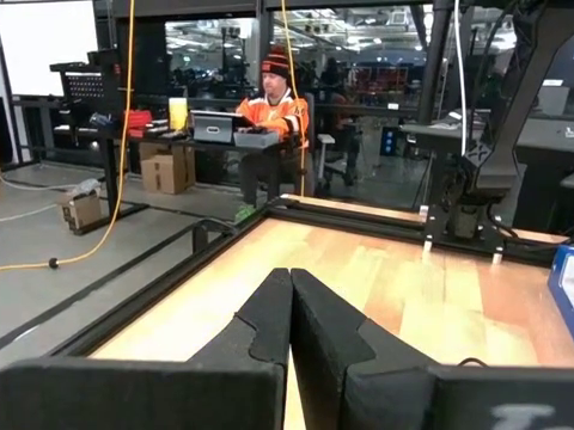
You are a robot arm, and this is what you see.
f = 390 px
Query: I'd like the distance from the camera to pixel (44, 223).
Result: 272.8 cm
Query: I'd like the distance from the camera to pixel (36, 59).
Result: 330.5 cm
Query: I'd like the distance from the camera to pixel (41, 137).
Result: 396.5 cm
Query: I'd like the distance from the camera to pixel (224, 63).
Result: 358.9 cm
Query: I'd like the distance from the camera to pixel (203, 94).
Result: 369.0 cm
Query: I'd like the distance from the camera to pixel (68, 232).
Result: 259.5 cm
